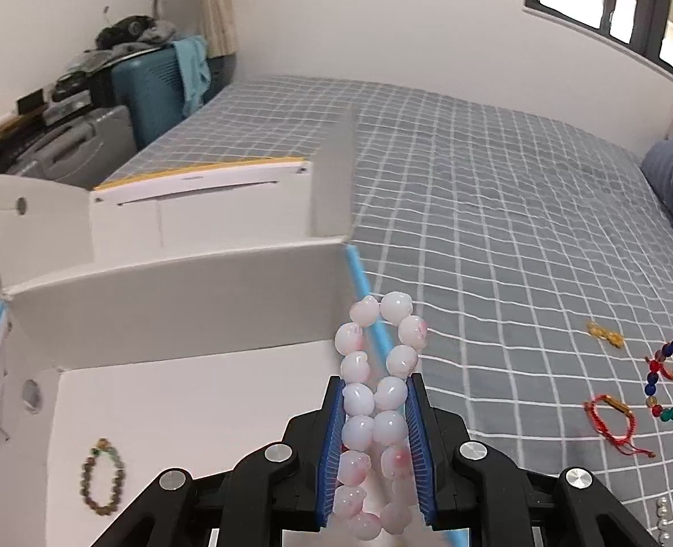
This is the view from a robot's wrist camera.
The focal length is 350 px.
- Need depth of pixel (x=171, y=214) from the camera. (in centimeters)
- 44.2 cm.
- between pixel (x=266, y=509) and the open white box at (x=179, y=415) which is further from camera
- The open white box at (x=179, y=415).
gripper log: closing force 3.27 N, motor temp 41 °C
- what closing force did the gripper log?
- The gripper logged a closing force of 3.27 N.
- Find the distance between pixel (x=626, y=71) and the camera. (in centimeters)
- 72.5 cm.
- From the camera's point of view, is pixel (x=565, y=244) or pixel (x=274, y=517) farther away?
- Pixel (x=565, y=244).
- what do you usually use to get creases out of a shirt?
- an iron
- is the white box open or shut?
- open
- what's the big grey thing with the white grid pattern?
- a bed with a checked cover
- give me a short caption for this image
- Robot gripper holding a beaded bracelet by a bed
